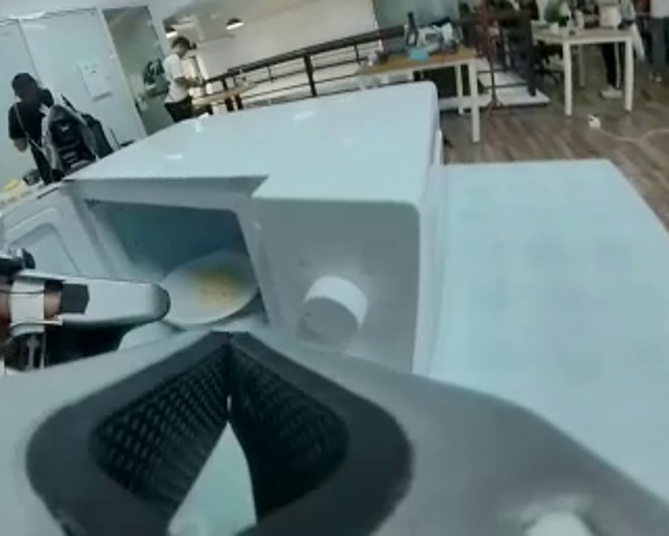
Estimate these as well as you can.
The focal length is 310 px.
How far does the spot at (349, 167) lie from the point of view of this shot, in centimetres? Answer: 18.7 cm
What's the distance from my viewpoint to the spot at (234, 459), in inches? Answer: 11.7 in
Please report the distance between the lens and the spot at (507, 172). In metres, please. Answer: 0.662 m
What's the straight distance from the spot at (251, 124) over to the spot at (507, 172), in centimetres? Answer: 57.7 cm
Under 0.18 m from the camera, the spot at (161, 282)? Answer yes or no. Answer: No
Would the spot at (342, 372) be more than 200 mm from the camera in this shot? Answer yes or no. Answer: No
